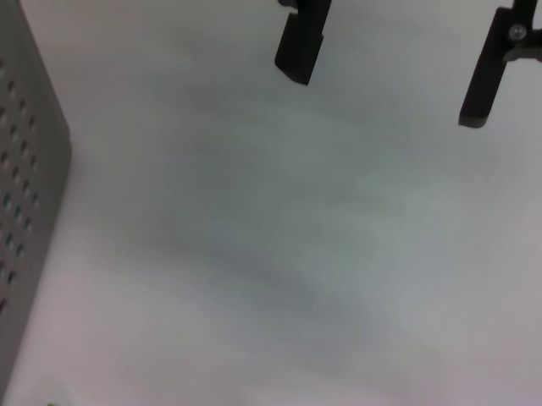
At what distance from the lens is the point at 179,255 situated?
23.0cm

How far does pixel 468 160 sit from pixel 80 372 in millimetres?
207

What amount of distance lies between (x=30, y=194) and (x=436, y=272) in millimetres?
175

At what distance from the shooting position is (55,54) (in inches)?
10.61

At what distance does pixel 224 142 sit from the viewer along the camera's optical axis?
257mm

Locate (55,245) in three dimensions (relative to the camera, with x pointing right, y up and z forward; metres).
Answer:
(-0.092, -0.017, 0.228)

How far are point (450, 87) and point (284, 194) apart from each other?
4.53 inches

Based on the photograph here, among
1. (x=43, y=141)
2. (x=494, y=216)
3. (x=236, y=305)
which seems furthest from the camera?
(x=494, y=216)

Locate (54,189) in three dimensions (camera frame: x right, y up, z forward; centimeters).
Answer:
(-8.7, 0.7, 21.6)

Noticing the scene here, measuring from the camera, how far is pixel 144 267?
227 mm

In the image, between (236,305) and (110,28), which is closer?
(236,305)

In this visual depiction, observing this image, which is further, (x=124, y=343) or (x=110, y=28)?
(x=110, y=28)

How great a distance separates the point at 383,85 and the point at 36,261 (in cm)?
19.2

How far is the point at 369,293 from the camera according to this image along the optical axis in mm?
231

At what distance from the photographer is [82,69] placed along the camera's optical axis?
267mm

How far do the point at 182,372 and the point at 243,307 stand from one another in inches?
1.43

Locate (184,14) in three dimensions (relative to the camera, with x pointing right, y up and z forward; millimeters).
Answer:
(-45, 106, 288)

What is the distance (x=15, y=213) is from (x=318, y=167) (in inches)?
5.42

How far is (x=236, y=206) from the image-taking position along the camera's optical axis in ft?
0.796

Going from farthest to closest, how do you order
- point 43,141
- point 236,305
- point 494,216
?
point 494,216
point 236,305
point 43,141

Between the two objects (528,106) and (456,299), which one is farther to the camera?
(528,106)

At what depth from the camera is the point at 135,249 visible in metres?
0.230

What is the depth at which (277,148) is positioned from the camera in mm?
258
